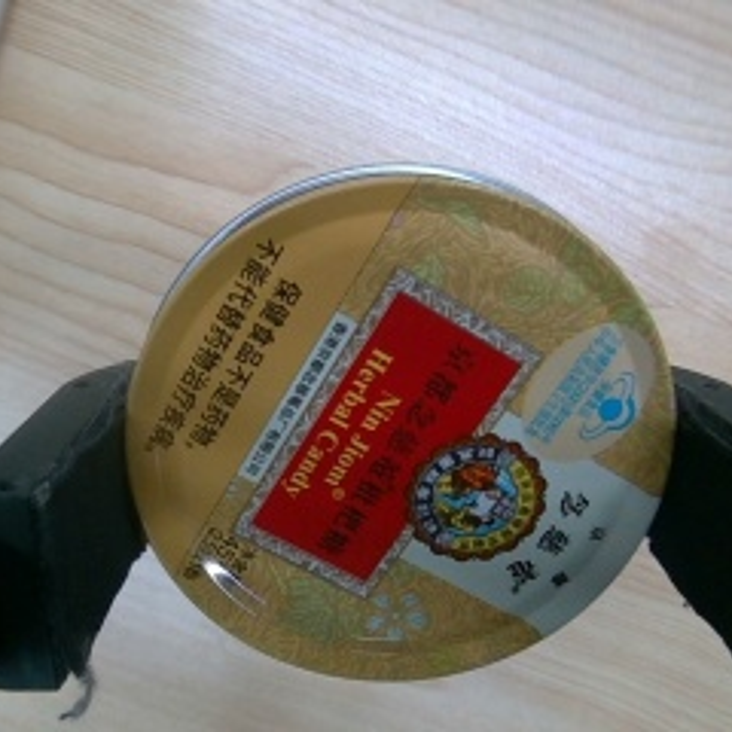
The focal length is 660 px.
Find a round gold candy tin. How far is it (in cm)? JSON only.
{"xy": [401, 428], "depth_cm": 7.2}
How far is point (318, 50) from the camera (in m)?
0.175
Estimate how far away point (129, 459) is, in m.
0.075
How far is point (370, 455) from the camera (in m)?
0.073
